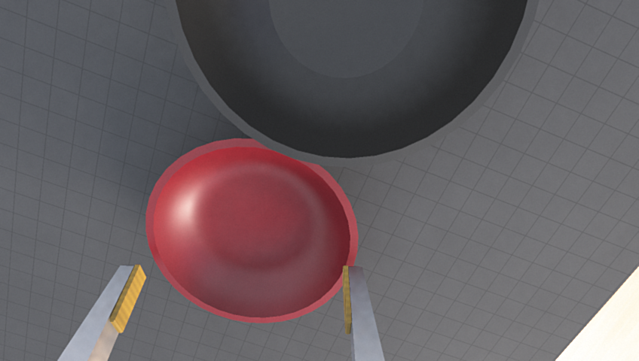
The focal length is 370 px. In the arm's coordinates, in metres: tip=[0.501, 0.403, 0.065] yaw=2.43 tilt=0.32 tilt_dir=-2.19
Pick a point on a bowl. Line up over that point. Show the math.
Bowl: pixel (250, 231)
Going straight down, the gripper lands at: (254, 240)
Error right in the image ≈ -0.001 m
Error up in the image ≈ 0.004 m
Image right, in the arm's axes = (cos(yaw), sin(yaw)) = (cos(2.43), sin(2.43)) = (-0.757, 0.653)
Image up, in the arm's axes = (-sin(yaw), cos(yaw)) = (-0.653, -0.757)
Move = error right * image right + error up * image up = -0.001 * (-0.757, 0.653) + 0.004 * (-0.653, -0.757) = (-0.002, -0.004) m
New position = tip + move = (0.501, 0.403) + (-0.002, -0.004) = (0.499, 0.399) m
Distance to move = sqrt((-0.002)^2 + (-0.004)^2) = 0.004 m
Lined up already (within 0.02 m)? 0.004 < 0.02, so yes
